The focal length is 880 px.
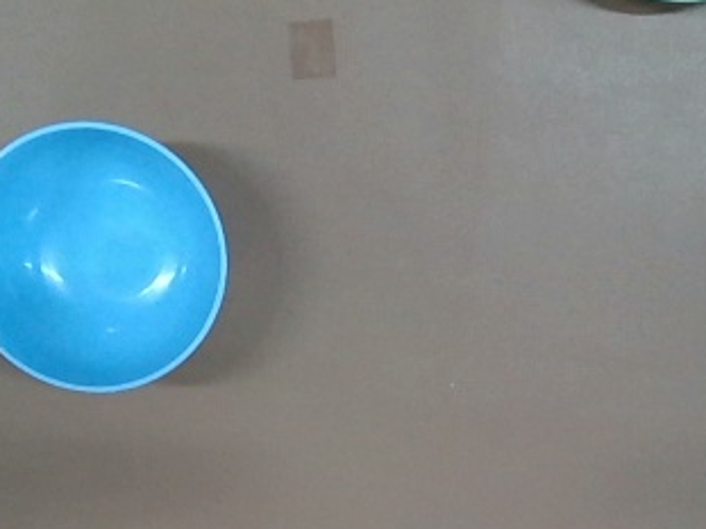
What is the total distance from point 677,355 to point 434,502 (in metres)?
0.166

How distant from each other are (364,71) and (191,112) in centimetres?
9.6

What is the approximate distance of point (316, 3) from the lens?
19.15 inches

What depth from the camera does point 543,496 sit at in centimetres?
51.9

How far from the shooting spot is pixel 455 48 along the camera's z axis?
492 mm

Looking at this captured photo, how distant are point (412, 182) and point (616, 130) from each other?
0.381 feet

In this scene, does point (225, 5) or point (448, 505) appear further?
point (448, 505)

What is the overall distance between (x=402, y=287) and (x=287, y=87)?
4.98 inches

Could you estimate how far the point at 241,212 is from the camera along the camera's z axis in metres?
0.495

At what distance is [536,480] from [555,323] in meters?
0.095

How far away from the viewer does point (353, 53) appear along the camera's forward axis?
1.606 feet

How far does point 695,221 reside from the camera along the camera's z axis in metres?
0.507

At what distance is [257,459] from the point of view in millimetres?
508

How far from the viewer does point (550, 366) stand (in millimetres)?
511

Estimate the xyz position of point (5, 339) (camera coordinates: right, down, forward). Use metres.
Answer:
(-0.178, 0.039, 0.443)

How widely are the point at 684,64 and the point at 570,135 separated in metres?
0.071

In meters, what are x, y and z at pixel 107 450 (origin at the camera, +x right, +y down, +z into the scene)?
(-0.144, 0.109, 0.504)

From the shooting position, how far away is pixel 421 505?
1.691 feet

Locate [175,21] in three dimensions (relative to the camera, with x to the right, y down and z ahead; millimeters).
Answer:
(-95, -128, 484)
